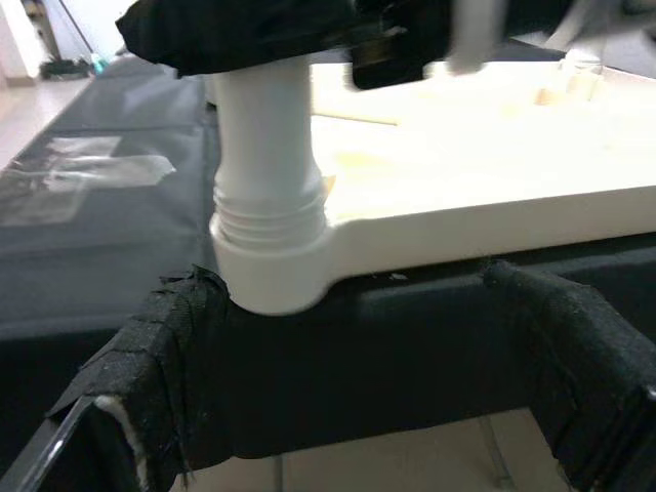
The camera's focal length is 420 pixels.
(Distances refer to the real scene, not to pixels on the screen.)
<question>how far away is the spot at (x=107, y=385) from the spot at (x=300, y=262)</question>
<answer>0.127 m</answer>
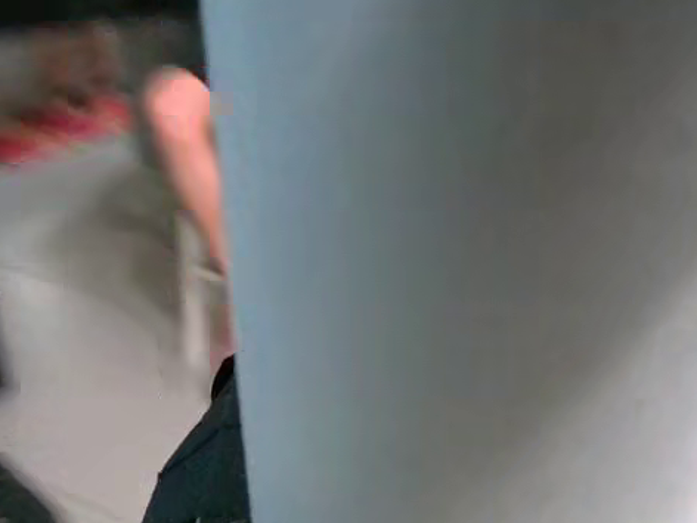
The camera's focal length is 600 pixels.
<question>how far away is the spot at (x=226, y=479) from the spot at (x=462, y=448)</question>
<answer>0.029 m</answer>
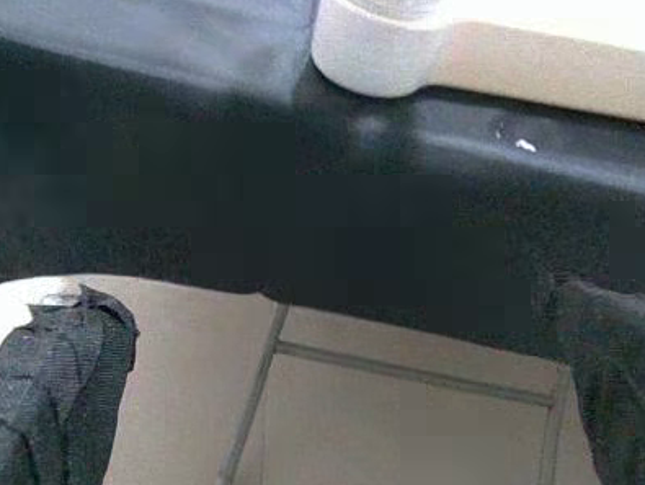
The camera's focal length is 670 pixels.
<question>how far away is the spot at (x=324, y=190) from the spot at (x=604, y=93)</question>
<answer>0.129 m</answer>
